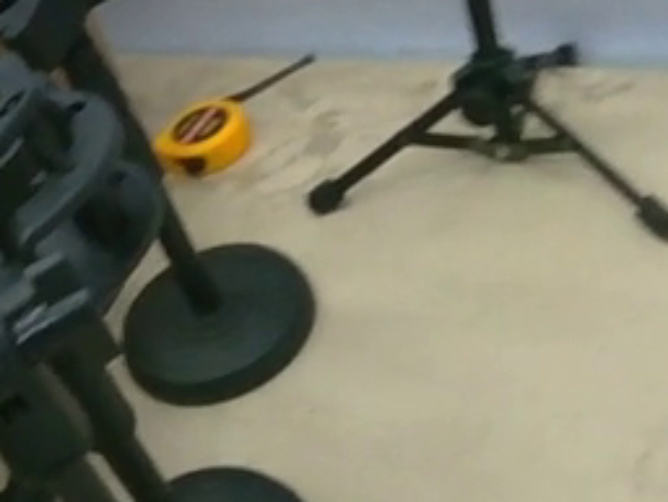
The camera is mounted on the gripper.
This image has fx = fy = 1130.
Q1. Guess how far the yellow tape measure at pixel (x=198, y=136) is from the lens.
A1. roughly 56.6 centimeters

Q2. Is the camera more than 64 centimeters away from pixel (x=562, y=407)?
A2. no

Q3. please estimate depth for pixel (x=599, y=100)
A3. roughly 50.6 centimeters

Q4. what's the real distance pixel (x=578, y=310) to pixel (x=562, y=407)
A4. roughly 4.1 centimeters

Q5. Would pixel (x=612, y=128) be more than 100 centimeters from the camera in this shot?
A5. no

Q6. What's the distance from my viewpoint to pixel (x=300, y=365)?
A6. roughly 47.4 centimeters

